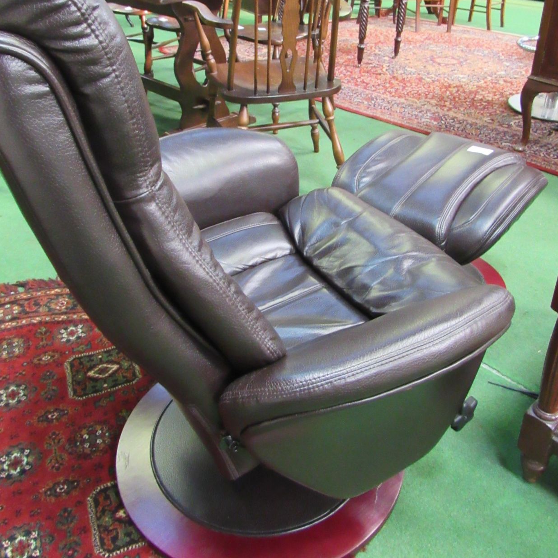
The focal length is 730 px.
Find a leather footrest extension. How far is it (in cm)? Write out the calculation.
Pixel: (443, 188)
Endpoints: (341, 167), (527, 205)
Size in the image = √((527 − 341)² + (205 − 167)²) = 190 px
True size ≈ 48.5 cm
Distance = focal length × true size ÷ size in the image = 730 × 48.5 ÷ 190 = 186.3 cm
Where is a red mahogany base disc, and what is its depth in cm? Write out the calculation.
Pixel: (229, 546)
Endpoints: (117, 465), (357, 548)
Size in the image = √((357 − 117)² + (548 − 465)²) = 254 px
True size ≈ 51.5 cm
Distance = focal length × true size ÷ size in the image = 730 × 51.5 ÷ 254 = 148.0 cm
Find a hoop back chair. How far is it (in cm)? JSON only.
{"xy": [285, 39], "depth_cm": 229.6}
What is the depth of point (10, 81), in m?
0.986
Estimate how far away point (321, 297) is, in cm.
154.5
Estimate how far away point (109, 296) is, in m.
1.105
